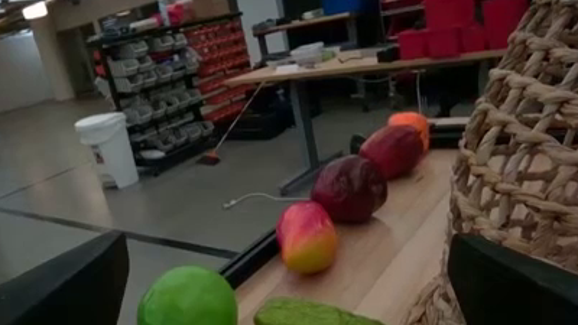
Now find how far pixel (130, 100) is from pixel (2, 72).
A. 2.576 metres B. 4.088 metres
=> A. 2.576 metres
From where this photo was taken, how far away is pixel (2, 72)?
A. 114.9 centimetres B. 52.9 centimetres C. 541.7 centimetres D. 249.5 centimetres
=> C. 541.7 centimetres
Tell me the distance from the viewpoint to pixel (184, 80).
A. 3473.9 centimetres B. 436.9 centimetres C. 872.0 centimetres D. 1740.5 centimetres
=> B. 436.9 centimetres
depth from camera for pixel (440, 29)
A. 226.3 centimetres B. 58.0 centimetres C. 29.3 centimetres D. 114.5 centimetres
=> A. 226.3 centimetres
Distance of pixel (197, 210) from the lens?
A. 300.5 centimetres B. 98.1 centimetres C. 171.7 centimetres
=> A. 300.5 centimetres
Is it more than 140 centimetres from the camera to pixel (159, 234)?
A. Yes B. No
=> A. Yes
